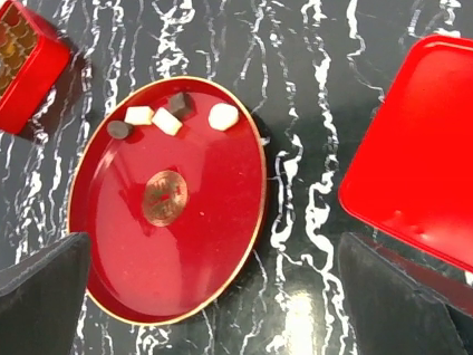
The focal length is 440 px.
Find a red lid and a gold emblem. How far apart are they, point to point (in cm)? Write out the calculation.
Red lid: at (460, 172), depth ≈ 37.3 cm
Gold emblem: at (166, 191), depth ≈ 54.2 cm
Difference in the image plane ≈ 27.2 cm
Depth difference = 54.2 - 37.3 = 16.9 cm
Total distance = √(difference in the image plane² + depth difference²) = √(27.2² + 16.9²) = 32.0 cm
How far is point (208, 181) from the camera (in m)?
0.512
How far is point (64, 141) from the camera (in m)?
0.687
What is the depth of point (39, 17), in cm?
76.7
